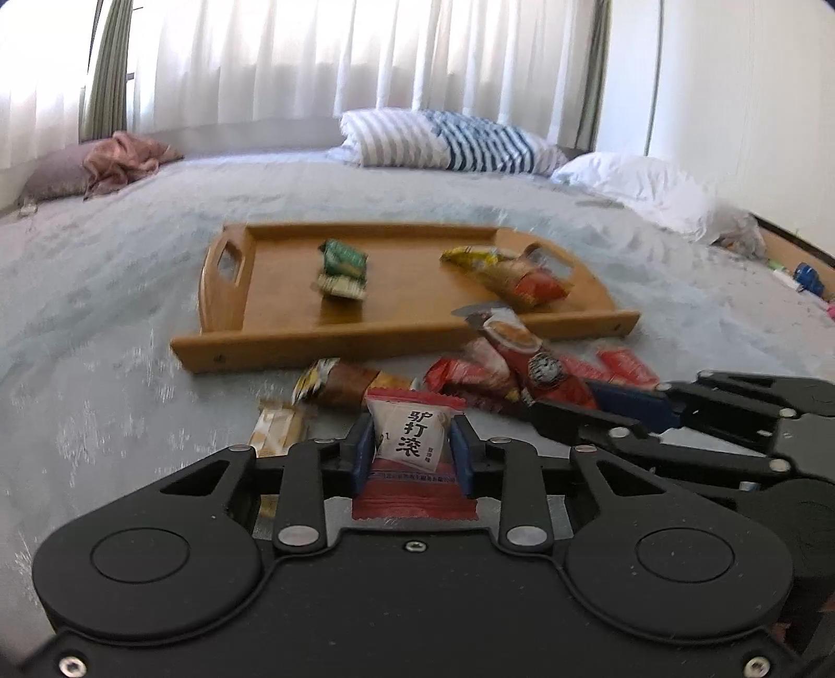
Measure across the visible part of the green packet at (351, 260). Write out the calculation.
Physical span ≈ 4.0 cm
Opposite edges: (324, 255), (366, 263)
Span in the image = sqrt((366 - 324)^2 + (263 - 255)^2) = 43 px
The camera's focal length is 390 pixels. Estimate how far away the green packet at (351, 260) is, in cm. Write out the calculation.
Distance = focal length * physical span / span in the image = 390 * 4.0 / 43 = 36.3 cm
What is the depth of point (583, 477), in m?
0.08
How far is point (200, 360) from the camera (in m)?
0.21
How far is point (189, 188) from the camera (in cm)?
74.5
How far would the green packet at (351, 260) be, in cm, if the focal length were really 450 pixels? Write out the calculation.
Distance = focal length * physical span / span in the image = 450 * 4.0 / 43 = 41.9 cm
